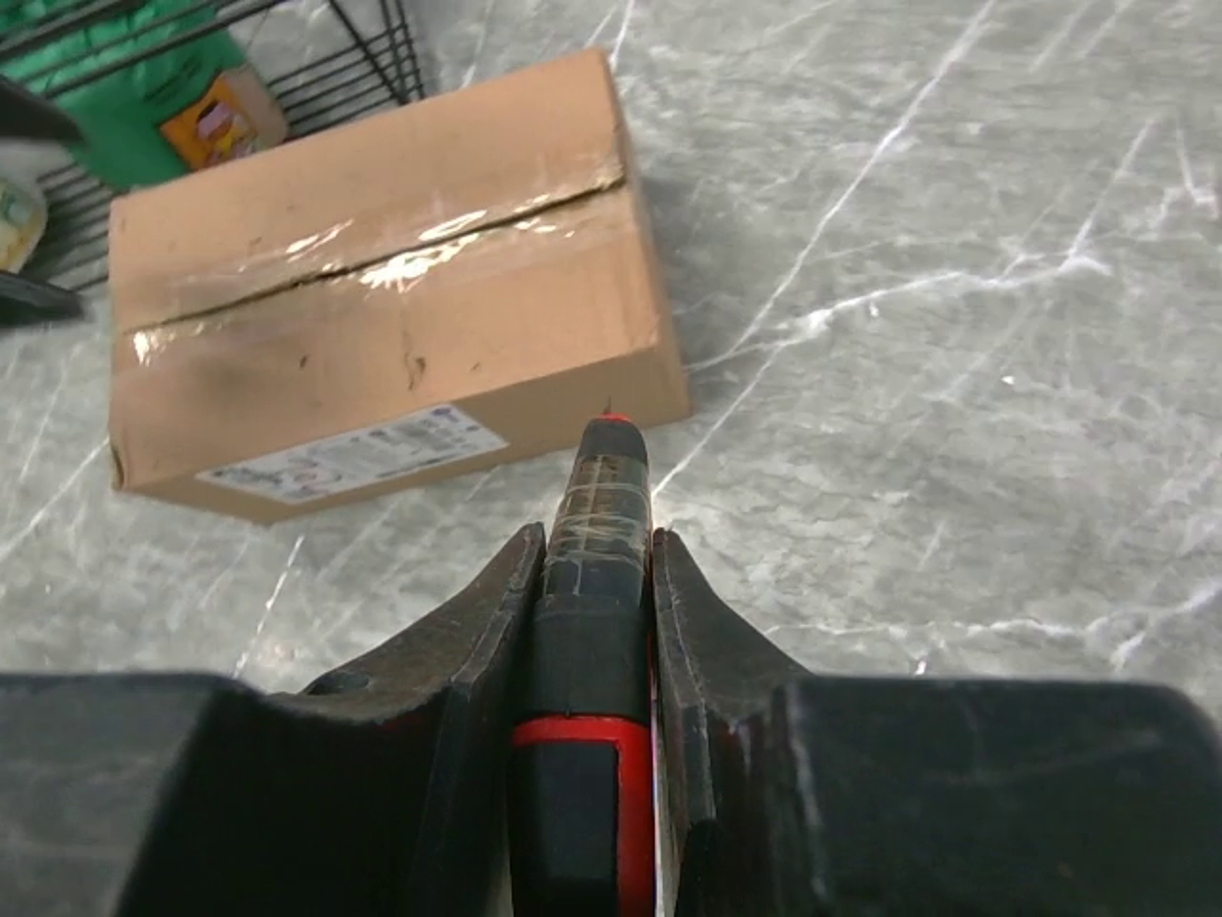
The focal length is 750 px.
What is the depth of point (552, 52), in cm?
48.8
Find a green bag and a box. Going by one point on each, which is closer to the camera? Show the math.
Green bag: at (184, 109), depth: about 41.5 cm
Box: at (405, 297), depth: about 34.2 cm
Compare the depths: 34.2 < 41.5
Answer: box
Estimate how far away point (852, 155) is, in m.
0.43
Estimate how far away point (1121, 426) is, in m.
0.37
